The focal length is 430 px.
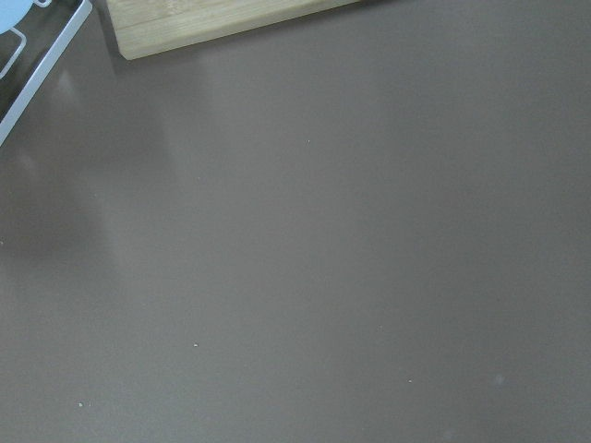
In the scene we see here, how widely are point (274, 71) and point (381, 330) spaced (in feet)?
0.80

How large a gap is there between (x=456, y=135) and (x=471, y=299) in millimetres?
145

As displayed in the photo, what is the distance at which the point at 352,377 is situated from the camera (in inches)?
14.70

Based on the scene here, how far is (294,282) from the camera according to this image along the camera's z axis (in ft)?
1.22

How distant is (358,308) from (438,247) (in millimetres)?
88

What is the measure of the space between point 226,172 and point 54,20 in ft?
0.64

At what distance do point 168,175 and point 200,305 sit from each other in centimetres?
11.5

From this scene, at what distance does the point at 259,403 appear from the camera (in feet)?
1.22

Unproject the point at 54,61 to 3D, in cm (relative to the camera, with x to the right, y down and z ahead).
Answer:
(-20.6, -14.0, 36.7)

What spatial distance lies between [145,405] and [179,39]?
0.31 m

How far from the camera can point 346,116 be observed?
1.228 feet

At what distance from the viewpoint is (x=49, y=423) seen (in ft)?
1.20

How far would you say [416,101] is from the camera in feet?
1.23

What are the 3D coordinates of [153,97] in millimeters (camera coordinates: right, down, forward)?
(-122, -109, 370)

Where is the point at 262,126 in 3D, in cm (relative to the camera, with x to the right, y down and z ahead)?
(-2.9, -8.4, 37.2)

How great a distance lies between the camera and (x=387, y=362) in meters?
0.37

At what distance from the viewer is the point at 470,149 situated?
377 millimetres

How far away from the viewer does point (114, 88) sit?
0.37m
